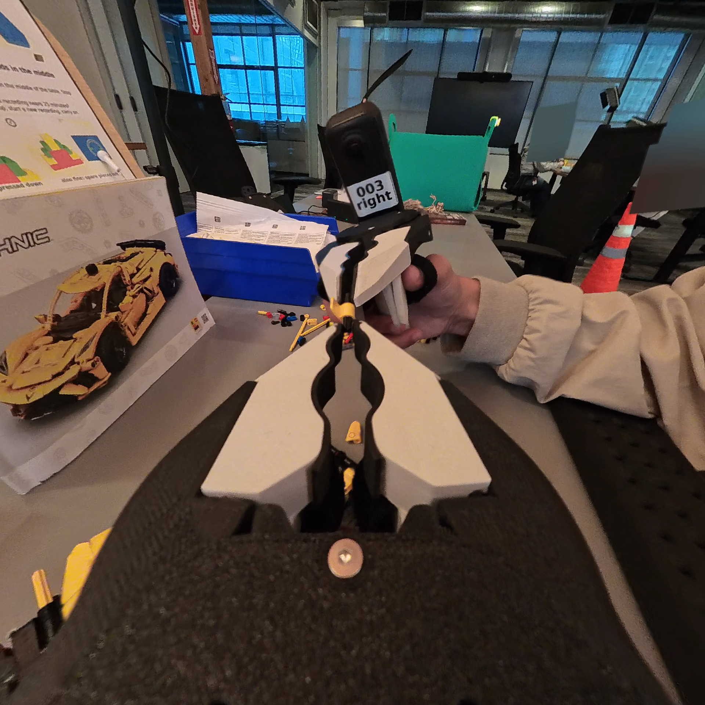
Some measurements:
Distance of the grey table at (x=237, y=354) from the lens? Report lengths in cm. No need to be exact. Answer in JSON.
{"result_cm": 39}
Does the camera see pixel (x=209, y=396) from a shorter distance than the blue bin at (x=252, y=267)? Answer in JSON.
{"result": true}
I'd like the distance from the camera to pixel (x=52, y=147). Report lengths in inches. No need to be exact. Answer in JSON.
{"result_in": 11}
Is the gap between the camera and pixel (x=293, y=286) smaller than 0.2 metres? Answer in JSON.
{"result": false}
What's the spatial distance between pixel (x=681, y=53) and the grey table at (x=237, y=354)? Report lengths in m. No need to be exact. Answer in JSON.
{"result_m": 8.36}
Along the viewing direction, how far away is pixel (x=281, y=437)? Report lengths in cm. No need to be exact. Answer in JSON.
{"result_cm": 8}
